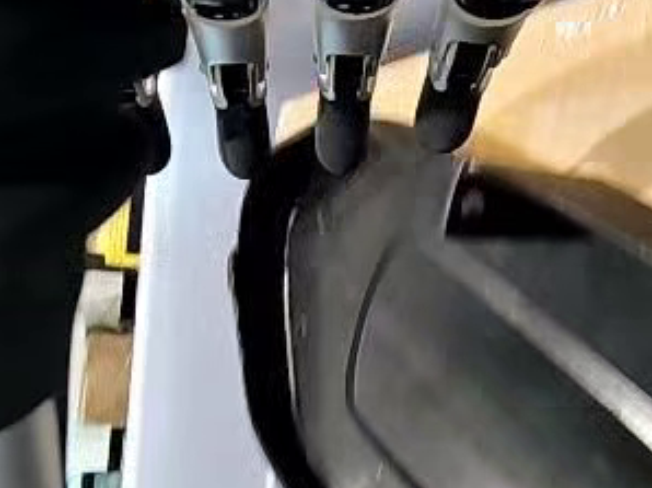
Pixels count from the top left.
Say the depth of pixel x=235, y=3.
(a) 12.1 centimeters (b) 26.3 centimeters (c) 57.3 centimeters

a

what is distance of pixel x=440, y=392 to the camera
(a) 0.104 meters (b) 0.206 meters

b

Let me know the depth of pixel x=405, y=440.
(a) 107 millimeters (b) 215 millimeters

b

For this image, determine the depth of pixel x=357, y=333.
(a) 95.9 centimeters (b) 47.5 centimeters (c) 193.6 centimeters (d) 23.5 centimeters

d

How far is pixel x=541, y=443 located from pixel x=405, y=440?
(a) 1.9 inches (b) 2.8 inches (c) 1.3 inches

a

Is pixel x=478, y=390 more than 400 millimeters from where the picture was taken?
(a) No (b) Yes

a

